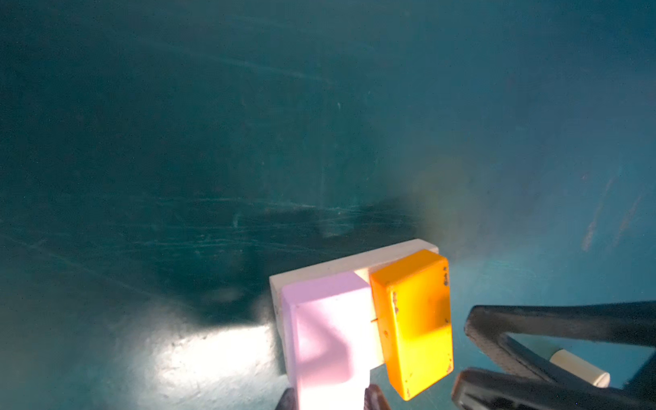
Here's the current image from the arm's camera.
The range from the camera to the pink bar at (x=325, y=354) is 3.7 inches.
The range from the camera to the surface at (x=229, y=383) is 4.4 inches.
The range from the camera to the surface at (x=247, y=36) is 3.7 inches.
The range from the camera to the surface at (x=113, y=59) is 3.2 inches.
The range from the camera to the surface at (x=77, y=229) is 3.3 inches.
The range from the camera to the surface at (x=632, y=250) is 9.2 inches.
